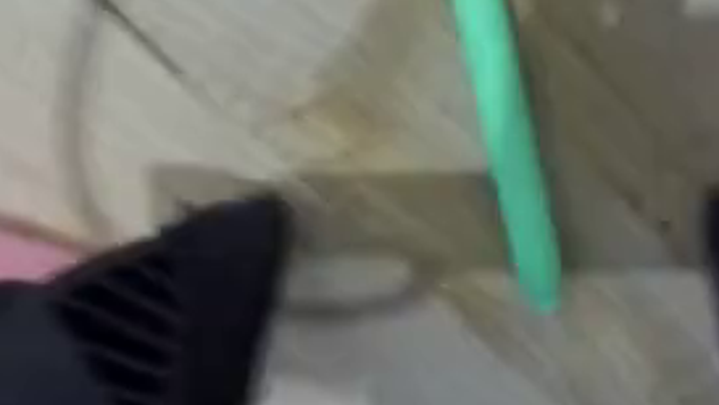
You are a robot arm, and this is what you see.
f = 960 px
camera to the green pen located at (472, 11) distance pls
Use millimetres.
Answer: 183 millimetres.
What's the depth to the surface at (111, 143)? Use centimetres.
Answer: 21.4 centimetres.
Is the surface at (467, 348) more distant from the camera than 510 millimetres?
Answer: No.
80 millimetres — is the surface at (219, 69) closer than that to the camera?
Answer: No.
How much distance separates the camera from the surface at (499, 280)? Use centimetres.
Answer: 21.2 centimetres.
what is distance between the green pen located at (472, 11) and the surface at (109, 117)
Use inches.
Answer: 3.2 inches.
